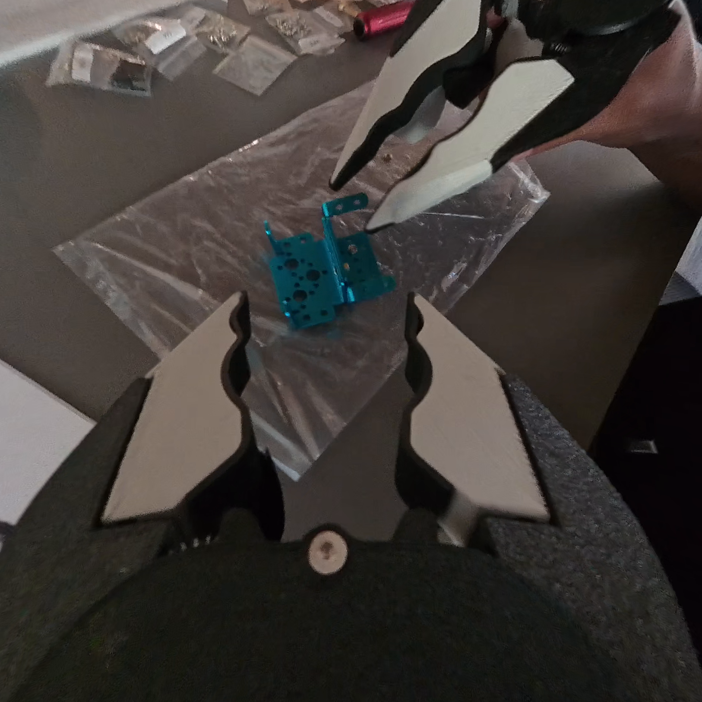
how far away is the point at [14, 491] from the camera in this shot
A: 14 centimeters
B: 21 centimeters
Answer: A
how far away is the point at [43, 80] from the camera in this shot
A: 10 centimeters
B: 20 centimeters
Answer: B
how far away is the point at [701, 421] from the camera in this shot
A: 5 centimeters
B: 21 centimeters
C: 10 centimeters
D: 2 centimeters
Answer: B
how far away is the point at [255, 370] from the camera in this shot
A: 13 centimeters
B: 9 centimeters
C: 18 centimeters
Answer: C
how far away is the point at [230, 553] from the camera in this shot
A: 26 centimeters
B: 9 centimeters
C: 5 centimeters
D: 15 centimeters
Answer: C
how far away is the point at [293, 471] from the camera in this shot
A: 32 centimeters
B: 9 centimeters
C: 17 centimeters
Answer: C
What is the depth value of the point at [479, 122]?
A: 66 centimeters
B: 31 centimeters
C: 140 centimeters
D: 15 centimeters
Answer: D
